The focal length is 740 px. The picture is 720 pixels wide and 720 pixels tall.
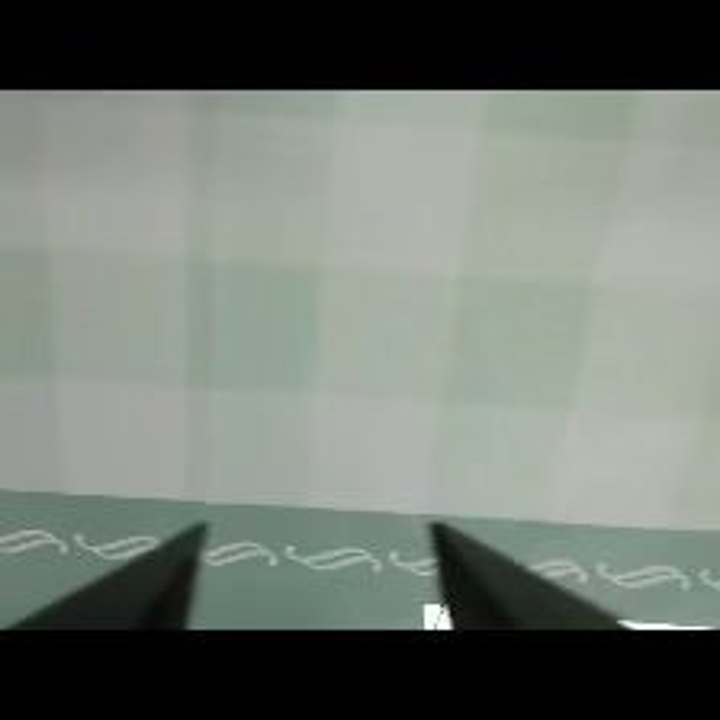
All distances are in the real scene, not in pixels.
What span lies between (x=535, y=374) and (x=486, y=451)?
30mm

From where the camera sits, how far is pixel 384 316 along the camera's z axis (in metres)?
0.231

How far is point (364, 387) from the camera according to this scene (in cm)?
23.8

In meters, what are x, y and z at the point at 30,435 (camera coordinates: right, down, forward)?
(-0.093, 0.012, 0.242)

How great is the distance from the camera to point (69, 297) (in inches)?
8.93

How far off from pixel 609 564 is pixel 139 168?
0.205 m

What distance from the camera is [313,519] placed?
0.253 m

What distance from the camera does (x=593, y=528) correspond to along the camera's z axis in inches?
10.11

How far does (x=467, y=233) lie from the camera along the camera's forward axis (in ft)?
0.729

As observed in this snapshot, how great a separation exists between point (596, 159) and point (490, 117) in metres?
0.034

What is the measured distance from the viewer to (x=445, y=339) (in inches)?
9.20

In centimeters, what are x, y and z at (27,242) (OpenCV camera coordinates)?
(-8.5, -4.7, 22.1)

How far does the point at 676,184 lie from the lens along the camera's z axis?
21.8cm

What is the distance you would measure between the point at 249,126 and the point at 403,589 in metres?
0.163

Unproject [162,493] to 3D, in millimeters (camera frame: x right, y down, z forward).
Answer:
(-51, 32, 249)

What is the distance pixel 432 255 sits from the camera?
224 millimetres

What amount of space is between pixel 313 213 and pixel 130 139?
0.185 feet

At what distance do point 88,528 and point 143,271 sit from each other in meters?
0.092
